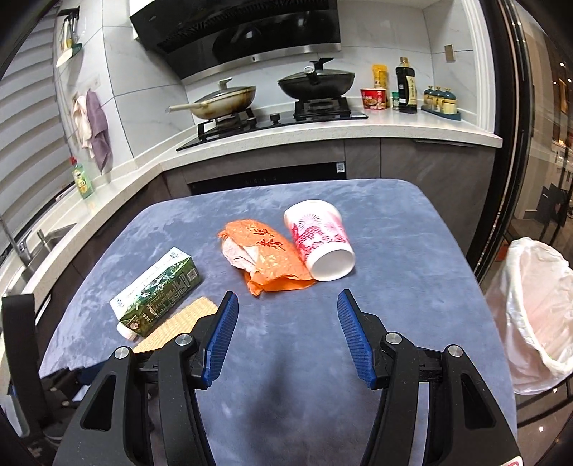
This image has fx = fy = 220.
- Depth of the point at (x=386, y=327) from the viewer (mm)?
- 191 mm
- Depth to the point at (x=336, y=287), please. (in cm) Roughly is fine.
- 24 cm
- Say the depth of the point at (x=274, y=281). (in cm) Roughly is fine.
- 24 cm
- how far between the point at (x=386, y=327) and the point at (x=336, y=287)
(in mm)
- 72 mm
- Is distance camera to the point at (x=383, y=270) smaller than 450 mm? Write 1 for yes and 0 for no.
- 1
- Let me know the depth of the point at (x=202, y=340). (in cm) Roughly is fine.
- 8 cm
